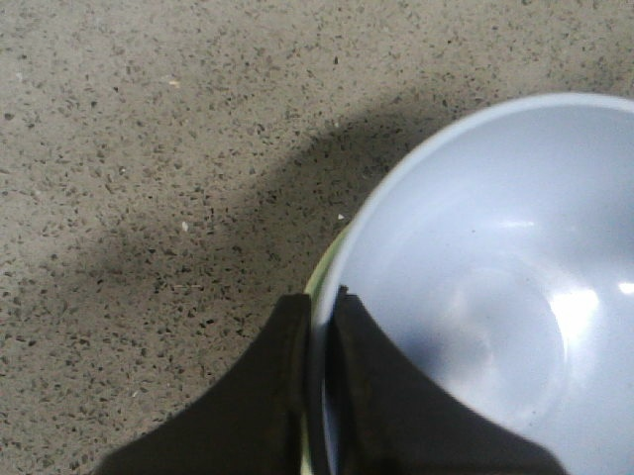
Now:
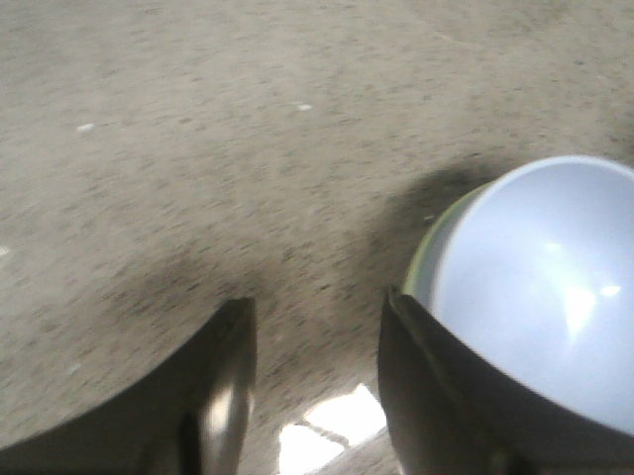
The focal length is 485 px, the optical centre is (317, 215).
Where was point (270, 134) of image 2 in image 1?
[123, 127]
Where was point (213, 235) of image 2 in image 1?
[54, 270]
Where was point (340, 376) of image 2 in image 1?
hidden
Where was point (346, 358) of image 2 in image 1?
hidden
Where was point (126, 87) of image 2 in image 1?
out of view
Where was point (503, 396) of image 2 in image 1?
on the gripper
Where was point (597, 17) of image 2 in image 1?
out of view
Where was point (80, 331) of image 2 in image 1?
out of view
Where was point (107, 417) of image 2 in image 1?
on the gripper
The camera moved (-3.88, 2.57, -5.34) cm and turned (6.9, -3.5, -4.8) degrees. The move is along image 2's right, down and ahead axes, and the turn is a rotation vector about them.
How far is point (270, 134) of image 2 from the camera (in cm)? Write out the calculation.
Same point in image 1: (123, 127)
Lens distortion: small
Corrected for the turn = (123, 127) rotated by (-6.9, 3.5, 4.8) degrees = (165, 173)
Parallax in x = 165 − 270 = -105 px
Pixels from centre = 165 − 317 = -152 px
Depth = (focal length × move right − pixels from centre × move ahead) ÷ parallax = (485 × (-3.88) − (-152) × (-5.34)) ÷ (-105) = (-1881.8 − 811.68) ÷ (-105) = -2693.48 ÷ (-105) = 25.7 cm
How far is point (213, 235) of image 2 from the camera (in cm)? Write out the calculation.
Same point in image 1: (54, 270)
Lens distortion: small
Corrected for the turn = (54, 270) rotated by (-6.9, 3.5, 4.8) degrees = (81, 307)
Parallax in x = 81 − 213 = -132 px
Pixels from centre = 81 − 317 = -236 px
Depth = (focal length × move right − pixels from centre × move ahead) ÷ parallax = (485 × (-3.88) − (-236) × (-5.34)) ÷ (-132) = (-1881.8 − 1260.24) ÷ (-132) = -3142.04 ÷ (-132) = 23.8 cm
